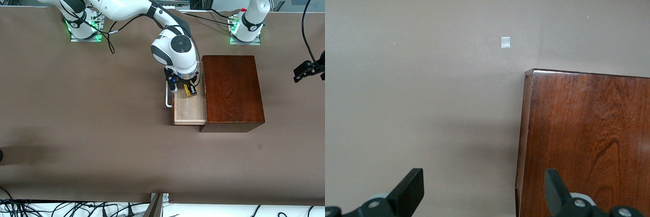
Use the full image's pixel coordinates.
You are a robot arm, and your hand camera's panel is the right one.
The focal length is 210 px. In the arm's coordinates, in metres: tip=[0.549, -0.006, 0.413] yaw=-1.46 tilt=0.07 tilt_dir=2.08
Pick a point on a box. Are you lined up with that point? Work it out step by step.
Box: pixel (592, 143)
Going straight down, the gripper lands at: (503, 102)
Gap right in the picture ≈ 0.167 m
Gap up in the picture ≈ -0.047 m
Picture right, in the arm's axes = (cos(yaw), sin(yaw)) = (cos(-1.46), sin(-1.46)) = (0.111, -0.994)
Picture up, in the arm's axes = (-sin(yaw), cos(yaw)) = (0.994, 0.111)
Move = gap right * picture right + gap up * picture up = 0.167 * (0.111, -0.994) + (-0.047) * (0.994, 0.111) = (-0.028, -0.171) m
New position = tip + move = (0.549, -0.006) + (-0.028, -0.171) = (0.521, -0.177) m
Length of the move = sqrt((-0.028)^2 + (-0.171)^2) = 0.173 m
Lined up (within 0.02 m)? 0.173 >= 0.02, so no
